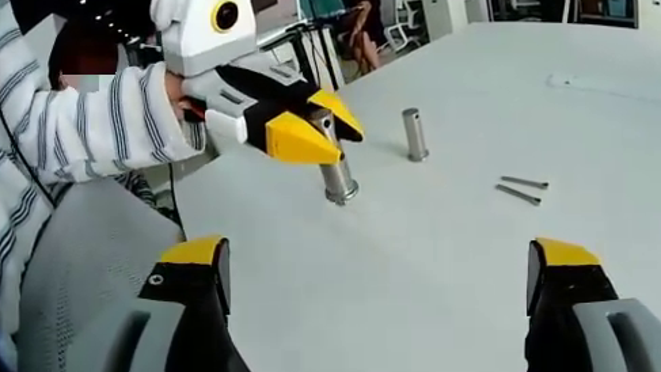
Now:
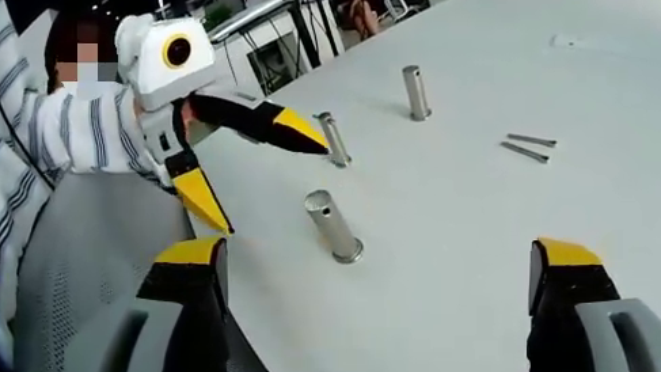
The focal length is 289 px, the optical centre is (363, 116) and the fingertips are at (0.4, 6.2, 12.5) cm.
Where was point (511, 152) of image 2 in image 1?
[505, 195]
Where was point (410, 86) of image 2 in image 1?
[409, 127]
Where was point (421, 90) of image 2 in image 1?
[419, 131]
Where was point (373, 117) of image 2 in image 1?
[372, 155]
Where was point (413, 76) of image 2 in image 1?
[412, 119]
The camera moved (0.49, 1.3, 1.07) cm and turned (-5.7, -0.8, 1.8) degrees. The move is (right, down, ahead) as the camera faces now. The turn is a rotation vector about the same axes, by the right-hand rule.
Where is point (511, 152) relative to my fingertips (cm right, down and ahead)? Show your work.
In image 1: (505, 195)
Lens distortion: too large to triangulate
Estimated depth ≈ 24.9 cm
Right of the camera ≈ 14.0 cm
Down from the camera ≈ 3.5 cm
Offset = (right, down, depth) - fingertips = (14.0, 3.5, 24.9) - (0.4, 6.2, 12.5) = (13.6, -2.7, 12.4) cm
Would the fingertips close on that exact spot? no
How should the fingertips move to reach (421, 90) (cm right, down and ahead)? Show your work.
In image 1: (419, 131)
Lens distortion: too large to triangulate
Estimated depth ≈ 32.4 cm
Right of the camera = (x - centre x) · depth / focal length = (421 - 363) · 32.4 / 289 = 6.5 cm
Down from the camera = (y - centre y) · depth / focal length = (90 - 116) · 32.4 / 289 = -2.9 cm
Offset = (right, down, depth) - fingertips = (6.5, -2.9, 32.4) - (0.4, 6.2, 12.5) = (6.1, -9.1, 19.9) cm
Would the fingertips close on that exact spot? no
